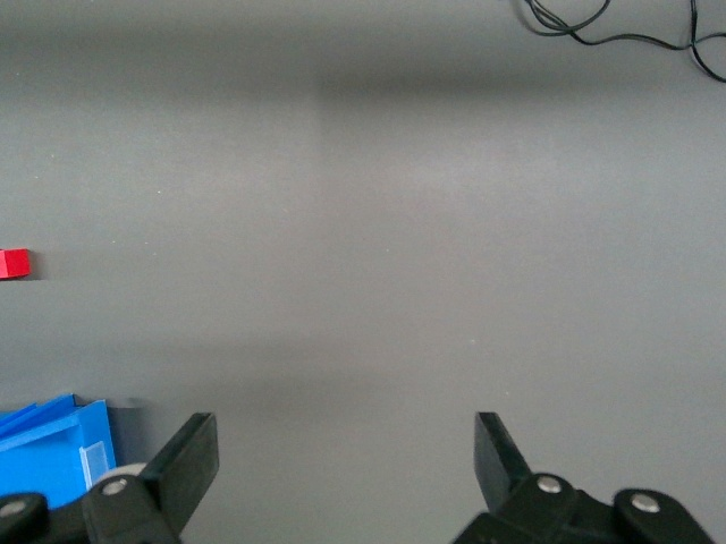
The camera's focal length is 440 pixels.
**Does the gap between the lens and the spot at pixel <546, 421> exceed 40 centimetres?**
yes

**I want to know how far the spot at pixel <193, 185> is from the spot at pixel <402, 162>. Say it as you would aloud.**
twenty-seven centimetres

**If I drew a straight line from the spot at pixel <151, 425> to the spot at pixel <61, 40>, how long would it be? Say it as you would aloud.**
fifty-two centimetres

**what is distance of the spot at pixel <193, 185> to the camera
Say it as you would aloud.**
fifty-seven centimetres

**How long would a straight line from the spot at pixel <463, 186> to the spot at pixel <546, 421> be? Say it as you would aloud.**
thirty-four centimetres

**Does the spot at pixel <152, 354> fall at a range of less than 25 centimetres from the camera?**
no

